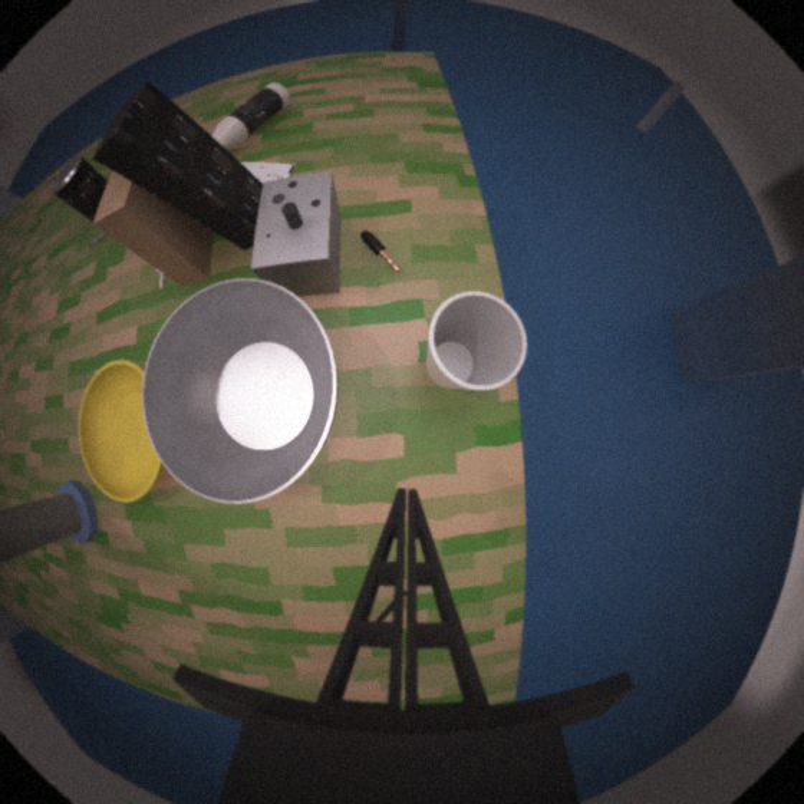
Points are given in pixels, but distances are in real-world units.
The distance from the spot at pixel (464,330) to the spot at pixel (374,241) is 0.133 meters.
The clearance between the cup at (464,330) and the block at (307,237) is 0.100 meters.
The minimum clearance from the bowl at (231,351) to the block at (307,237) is 0.012 meters.
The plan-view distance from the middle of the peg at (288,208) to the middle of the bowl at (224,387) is 0.149 meters.
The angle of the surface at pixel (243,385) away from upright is 90°.
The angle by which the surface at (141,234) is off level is 90°.
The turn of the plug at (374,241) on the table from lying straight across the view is 51°.
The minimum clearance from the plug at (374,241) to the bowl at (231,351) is 0.106 meters.
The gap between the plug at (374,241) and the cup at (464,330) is 0.082 meters.
